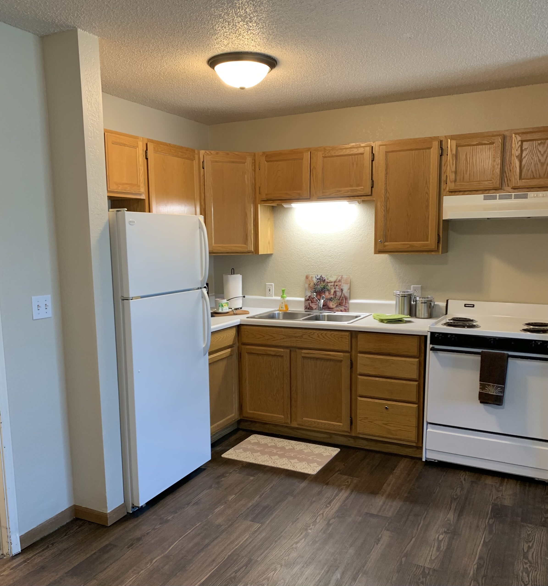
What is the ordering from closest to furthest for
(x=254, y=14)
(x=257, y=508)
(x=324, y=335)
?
1. (x=254, y=14)
2. (x=257, y=508)
3. (x=324, y=335)

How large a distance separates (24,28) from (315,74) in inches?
63.4

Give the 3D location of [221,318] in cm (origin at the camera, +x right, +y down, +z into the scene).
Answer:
(-39, 19, 378)

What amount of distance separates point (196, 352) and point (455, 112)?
246 cm

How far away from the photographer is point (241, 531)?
2.52m

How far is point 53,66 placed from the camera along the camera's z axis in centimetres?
247

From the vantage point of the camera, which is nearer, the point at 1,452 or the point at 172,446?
the point at 1,452

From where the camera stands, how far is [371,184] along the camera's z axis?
361cm

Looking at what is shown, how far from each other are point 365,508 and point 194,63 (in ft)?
8.73

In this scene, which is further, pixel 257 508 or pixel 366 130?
pixel 366 130

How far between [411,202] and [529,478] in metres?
1.88

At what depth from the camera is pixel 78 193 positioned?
249cm

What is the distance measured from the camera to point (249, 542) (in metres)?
2.43

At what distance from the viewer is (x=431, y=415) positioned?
320 cm

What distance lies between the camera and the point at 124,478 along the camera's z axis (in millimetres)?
2707

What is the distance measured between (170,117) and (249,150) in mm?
696

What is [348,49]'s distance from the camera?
8.93 feet

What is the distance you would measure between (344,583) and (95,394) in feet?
4.81

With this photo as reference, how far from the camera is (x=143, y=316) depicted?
8.73 ft

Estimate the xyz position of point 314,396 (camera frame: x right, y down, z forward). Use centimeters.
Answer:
(29, 73, 358)

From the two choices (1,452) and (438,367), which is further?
(438,367)

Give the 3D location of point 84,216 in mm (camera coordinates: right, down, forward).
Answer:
(-927, -377, 2484)

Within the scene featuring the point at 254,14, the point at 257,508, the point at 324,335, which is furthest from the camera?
the point at 324,335
